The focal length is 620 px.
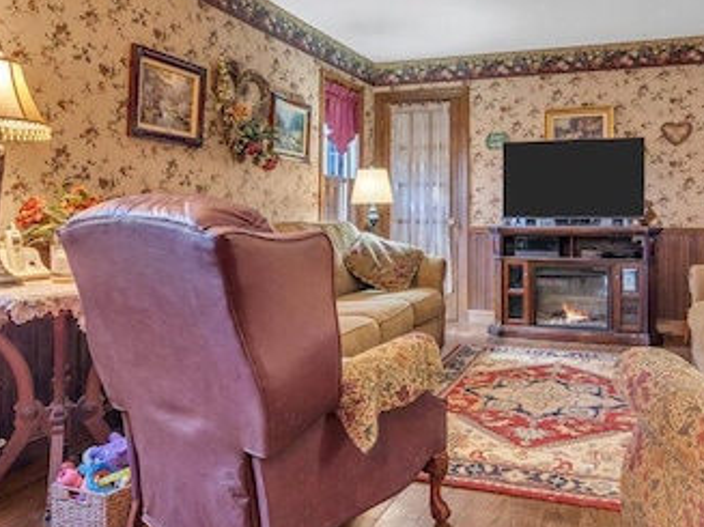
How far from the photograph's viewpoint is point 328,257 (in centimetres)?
156

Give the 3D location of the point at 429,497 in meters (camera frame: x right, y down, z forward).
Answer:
(0.28, 0.80, 2.21)

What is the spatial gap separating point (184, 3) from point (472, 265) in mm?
3326

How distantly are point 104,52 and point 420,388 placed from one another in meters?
2.24

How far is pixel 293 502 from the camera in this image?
1.59 metres

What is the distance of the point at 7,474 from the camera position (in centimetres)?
257

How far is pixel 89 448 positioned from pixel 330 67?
140 inches

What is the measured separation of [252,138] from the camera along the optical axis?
3.98m

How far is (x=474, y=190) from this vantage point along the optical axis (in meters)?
5.58

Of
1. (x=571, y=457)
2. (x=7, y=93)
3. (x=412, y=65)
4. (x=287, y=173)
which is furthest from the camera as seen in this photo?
(x=412, y=65)

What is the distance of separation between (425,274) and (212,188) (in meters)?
1.54

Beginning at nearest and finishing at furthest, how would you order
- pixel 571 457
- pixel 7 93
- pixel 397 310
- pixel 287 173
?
pixel 7 93
pixel 571 457
pixel 397 310
pixel 287 173

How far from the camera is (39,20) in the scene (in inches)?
105

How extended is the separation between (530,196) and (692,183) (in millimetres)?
1311

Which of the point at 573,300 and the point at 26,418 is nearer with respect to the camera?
the point at 26,418

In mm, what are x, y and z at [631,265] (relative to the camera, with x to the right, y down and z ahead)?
(2147, 10, 4606)

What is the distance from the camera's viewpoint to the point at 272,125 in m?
4.26

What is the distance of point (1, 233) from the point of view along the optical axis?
7.92ft

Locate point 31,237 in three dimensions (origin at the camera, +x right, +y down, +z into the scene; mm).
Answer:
(-1191, -108, 2466)

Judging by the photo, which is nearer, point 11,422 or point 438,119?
point 11,422

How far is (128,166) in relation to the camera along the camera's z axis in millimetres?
3169

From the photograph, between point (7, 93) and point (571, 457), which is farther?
point (571, 457)

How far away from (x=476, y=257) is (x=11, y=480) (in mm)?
4024
